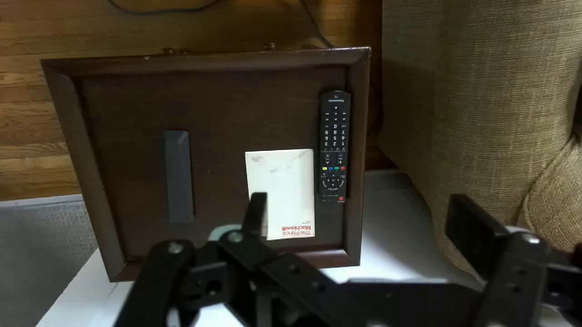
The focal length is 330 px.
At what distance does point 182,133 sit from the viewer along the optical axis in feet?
1.890

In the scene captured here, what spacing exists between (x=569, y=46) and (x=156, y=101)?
2.170 feet

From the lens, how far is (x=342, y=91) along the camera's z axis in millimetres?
560

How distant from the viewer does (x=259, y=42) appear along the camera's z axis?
116.2 centimetres

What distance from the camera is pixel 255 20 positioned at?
1.137m

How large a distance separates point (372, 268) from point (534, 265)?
0.766 m

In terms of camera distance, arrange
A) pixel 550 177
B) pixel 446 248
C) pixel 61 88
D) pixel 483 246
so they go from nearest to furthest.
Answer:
pixel 483 246, pixel 61 88, pixel 550 177, pixel 446 248

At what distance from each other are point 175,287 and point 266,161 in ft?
1.703

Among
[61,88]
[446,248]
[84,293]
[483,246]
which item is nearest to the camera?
[483,246]

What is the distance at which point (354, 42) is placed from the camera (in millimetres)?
1177

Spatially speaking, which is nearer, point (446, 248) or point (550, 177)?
point (550, 177)

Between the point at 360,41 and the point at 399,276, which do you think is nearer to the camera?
the point at 399,276

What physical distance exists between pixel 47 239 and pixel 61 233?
72 mm

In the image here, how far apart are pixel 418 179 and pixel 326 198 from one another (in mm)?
426

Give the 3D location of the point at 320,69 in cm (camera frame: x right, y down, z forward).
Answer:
(4.6, -15.8, 55.2)

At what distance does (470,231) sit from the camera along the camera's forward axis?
5.46 inches

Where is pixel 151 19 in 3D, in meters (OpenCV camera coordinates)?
(-0.473, -0.489, 1.118)

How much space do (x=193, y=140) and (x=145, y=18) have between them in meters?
0.757

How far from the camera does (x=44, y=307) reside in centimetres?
155.8

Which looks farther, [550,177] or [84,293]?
[84,293]

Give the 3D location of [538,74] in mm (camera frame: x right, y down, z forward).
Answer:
(397, -147, 541)

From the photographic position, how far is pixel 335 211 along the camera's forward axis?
25.85 inches

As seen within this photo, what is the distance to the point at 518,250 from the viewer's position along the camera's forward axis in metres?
0.108
